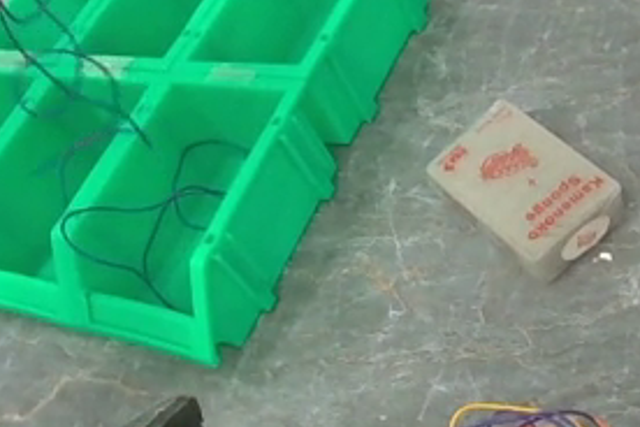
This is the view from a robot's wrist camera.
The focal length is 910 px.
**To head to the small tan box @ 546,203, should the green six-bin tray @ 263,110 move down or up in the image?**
down

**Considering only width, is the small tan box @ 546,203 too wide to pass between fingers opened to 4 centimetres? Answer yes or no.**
Yes.

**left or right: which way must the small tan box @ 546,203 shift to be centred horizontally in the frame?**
left

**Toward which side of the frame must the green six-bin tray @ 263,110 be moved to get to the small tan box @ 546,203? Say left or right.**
right

